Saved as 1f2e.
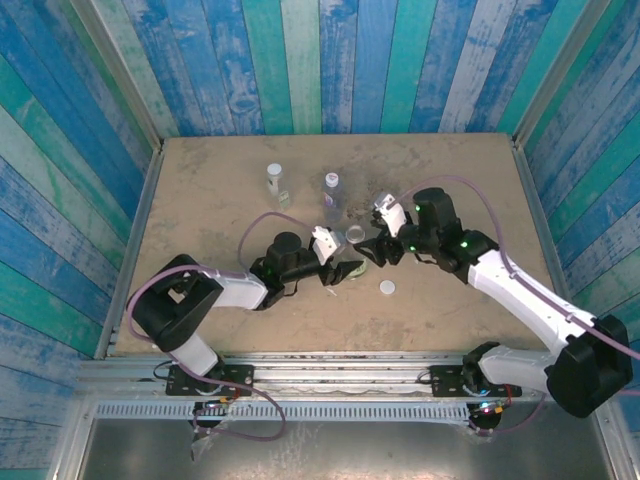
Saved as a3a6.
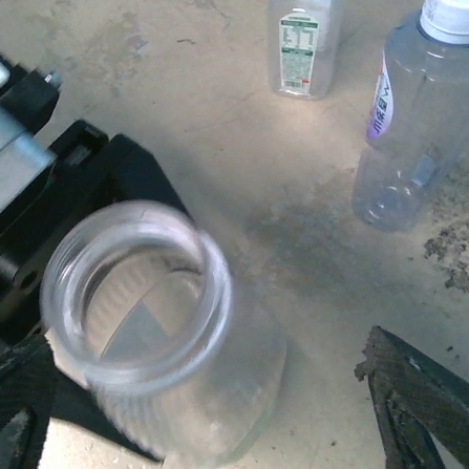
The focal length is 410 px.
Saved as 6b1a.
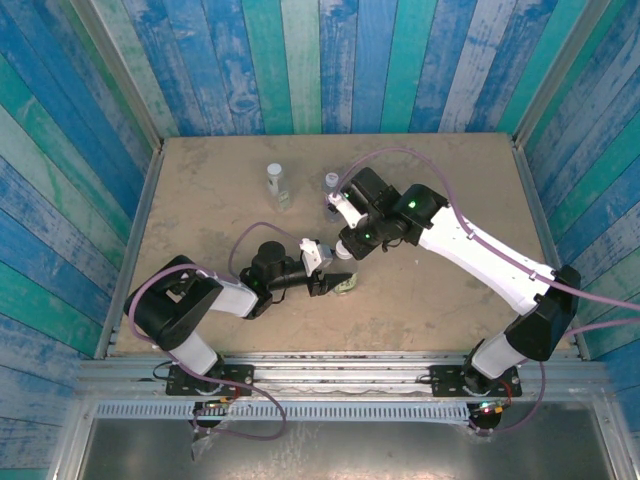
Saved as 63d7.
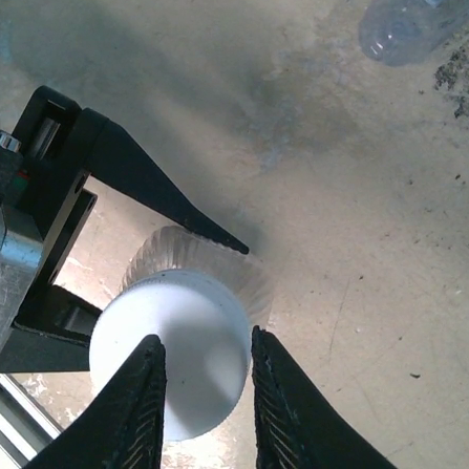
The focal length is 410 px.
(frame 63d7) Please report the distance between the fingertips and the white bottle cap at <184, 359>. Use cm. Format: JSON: {"estimate_cm": 0.6}
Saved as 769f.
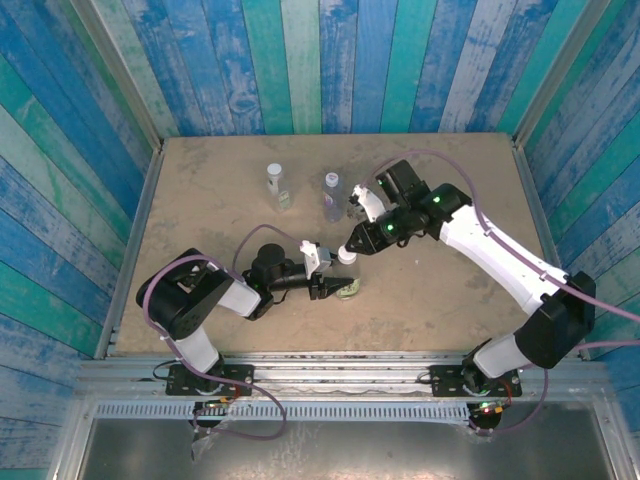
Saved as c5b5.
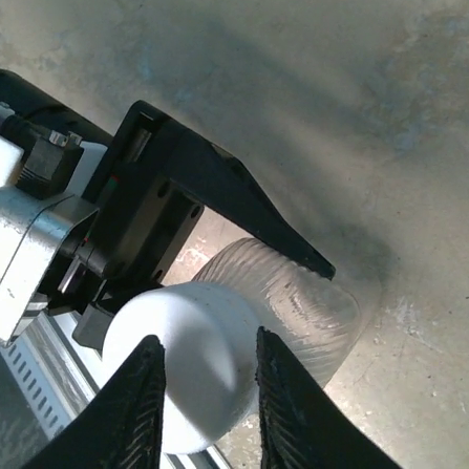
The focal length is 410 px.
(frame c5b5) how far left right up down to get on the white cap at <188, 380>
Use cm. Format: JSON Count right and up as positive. {"right_cm": -0.5, "up_cm": -0.6}
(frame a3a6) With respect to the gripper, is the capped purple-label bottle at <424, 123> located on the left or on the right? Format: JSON {"estimate": "right"}
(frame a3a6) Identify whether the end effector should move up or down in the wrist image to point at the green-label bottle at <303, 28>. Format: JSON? {"estimate": "up"}
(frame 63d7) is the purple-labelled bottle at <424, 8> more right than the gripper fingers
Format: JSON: {"estimate": true}
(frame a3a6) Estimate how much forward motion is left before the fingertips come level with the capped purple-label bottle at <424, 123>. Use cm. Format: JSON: {"estimate_cm": 13.8}
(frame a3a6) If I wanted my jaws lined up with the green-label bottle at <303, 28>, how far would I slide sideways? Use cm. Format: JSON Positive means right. {"right_cm": 7.4}
